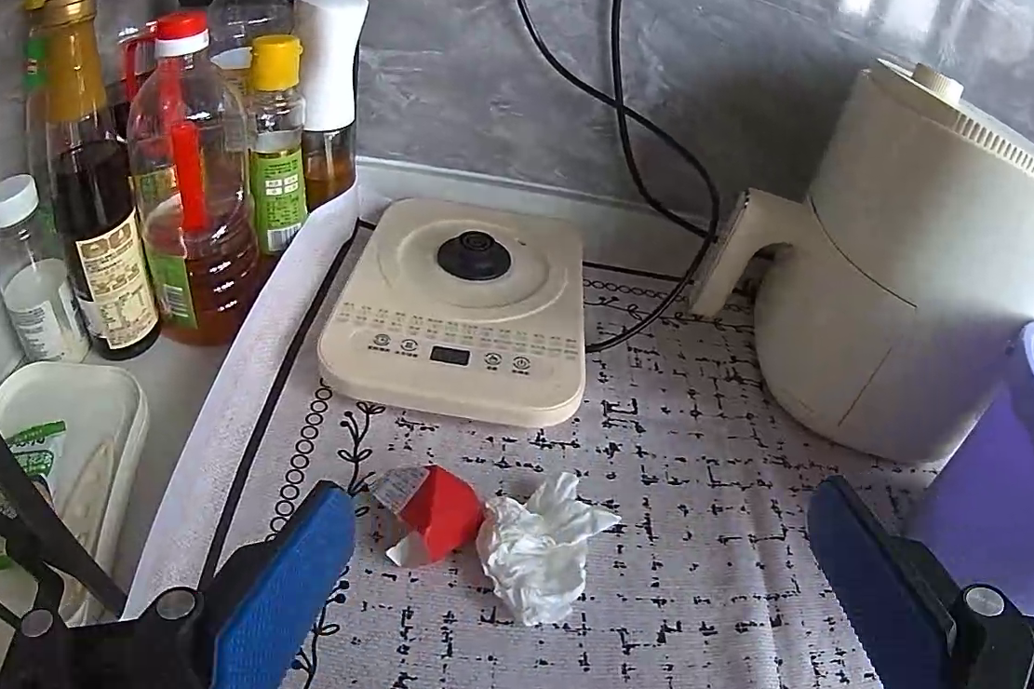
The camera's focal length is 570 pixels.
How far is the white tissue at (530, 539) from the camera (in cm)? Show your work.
Actual size: about 5.7 cm
Opposite edges: (487, 516), (585, 569)
Size in the image = sqrt((585 - 487)^2 + (569 - 516)^2) = 111 px
Depth = focal length * actual size / size in the image = 570 * 5.7 / 111 = 29.3 cm
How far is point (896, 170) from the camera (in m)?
0.295
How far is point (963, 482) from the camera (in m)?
0.283
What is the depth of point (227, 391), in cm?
28.4
